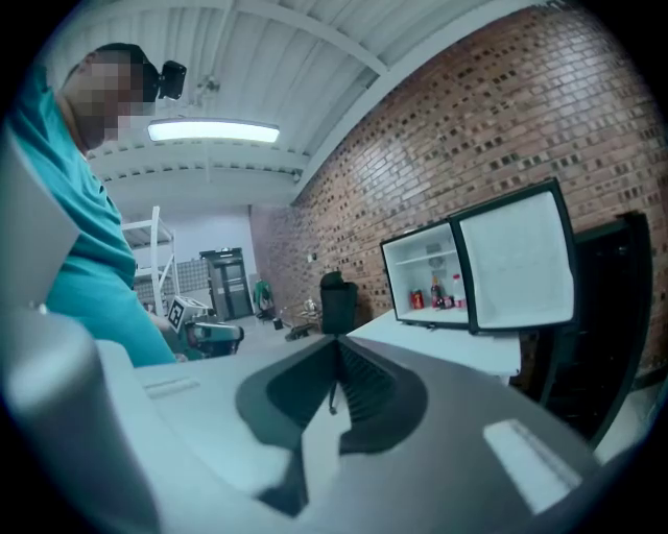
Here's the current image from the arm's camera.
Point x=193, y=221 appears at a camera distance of 401 centimeters.
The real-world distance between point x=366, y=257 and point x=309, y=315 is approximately 106 centimeters.
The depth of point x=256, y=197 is 223 centimeters.
